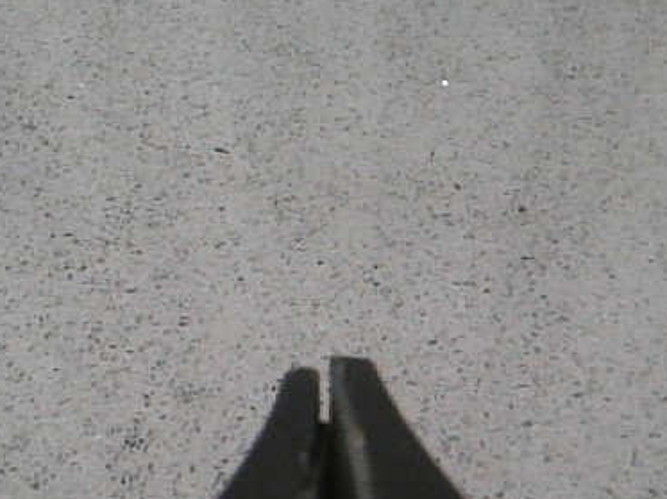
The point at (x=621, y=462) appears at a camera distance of 282 mm.
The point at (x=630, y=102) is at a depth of 391 mm.
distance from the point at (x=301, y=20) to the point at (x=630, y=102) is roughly 160 mm
